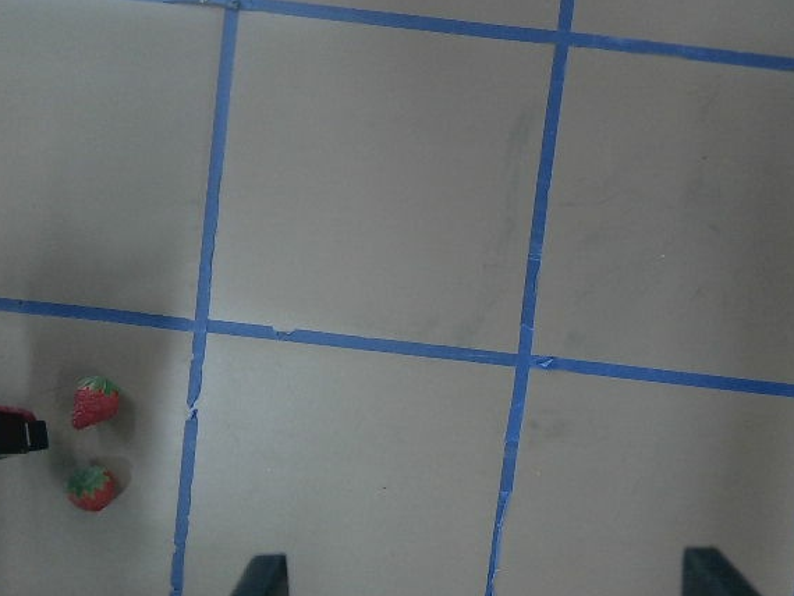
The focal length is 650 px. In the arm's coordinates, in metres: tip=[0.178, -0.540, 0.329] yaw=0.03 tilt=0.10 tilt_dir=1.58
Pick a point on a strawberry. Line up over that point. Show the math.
Strawberry: at (98, 397)
Going straight down, the gripper lands at: (453, 407)
Offset right in the picture ≈ -0.255 m
Offset up in the picture ≈ 0.017 m
Picture right, in the arm's axes = (cos(yaw), sin(yaw)) = (cos(0.03), sin(0.03)) = (1.000, 0.030)
Picture up, in the arm's axes = (-sin(yaw), cos(yaw)) = (-0.030, 1.000)
Move = offset right × picture right + offset up × picture up = -0.255 × (1.000, 0.030) + 0.017 × (-0.030, 1.000) = (-0.256, 0.009) m
New position = tip + move = (0.178, -0.540) + (-0.256, 0.009) = (-0.078, -0.531) m
Length of the move = √((-0.256)² + 0.009²) = 0.256 m
Lined up before moving (within 0.02 m)? 0.256 ≥ 0.02, so no
